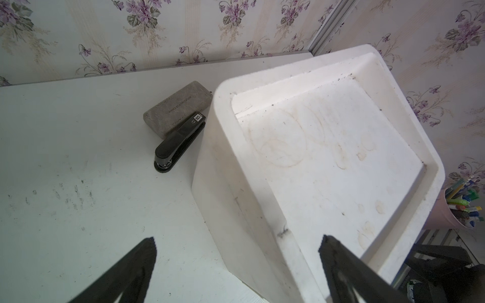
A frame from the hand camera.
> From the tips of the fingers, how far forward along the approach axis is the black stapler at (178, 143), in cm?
Something like 24.5 centimeters.
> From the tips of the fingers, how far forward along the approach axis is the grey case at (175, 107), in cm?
Something like 32.6 centimeters.
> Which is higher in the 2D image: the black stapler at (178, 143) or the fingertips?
In the 2D image, the black stapler at (178, 143) appears higher than the fingertips.
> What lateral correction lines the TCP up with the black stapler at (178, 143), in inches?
Approximately 4.8 inches to the left.
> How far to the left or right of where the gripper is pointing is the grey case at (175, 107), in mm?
I'd say 146 millimeters to the left.
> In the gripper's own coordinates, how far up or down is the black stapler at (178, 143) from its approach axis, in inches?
Shift 2.1 inches down.
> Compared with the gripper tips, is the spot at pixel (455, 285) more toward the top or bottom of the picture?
The spot at pixel (455, 285) is closer to the bottom edge than the gripper tips.
